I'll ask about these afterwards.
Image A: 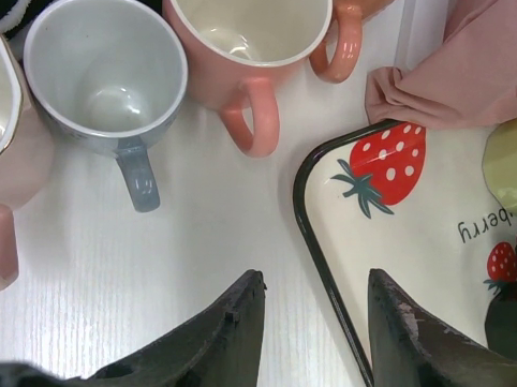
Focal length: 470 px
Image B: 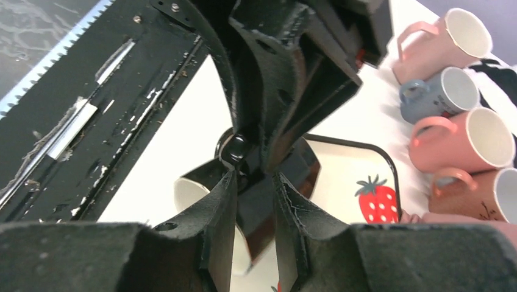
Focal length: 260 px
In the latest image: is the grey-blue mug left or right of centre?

Right

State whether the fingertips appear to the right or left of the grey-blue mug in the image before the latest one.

Right

